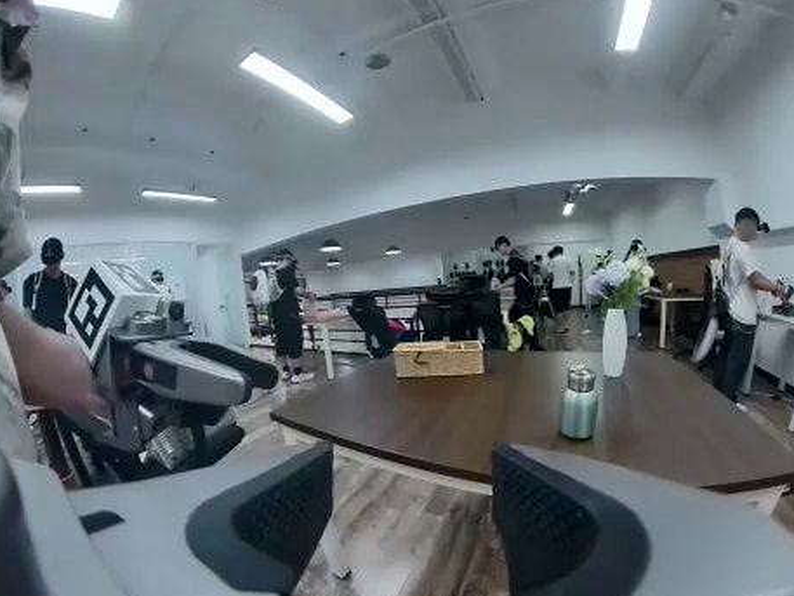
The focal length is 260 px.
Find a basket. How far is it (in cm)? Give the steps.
Position in the image: (438, 360)
Edges: (395, 360), (482, 357)
Span in pixels = sqrt((482 - 395)**2 + (360 - 357)**2) = 87 px
Physical span ~ 29.9 cm
Distance from the camera = focal length * physical span / span in pixels = 260 * 29.9 / 87 = 89.4 cm
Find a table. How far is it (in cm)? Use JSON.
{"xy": [443, 433], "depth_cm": 53.6}
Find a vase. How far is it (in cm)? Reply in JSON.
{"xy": [615, 343], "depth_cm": 68.0}
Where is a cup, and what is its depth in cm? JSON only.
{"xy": [581, 405], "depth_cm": 43.8}
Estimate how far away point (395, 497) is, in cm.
124.6
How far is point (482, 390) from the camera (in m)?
0.744
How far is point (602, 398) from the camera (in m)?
0.584
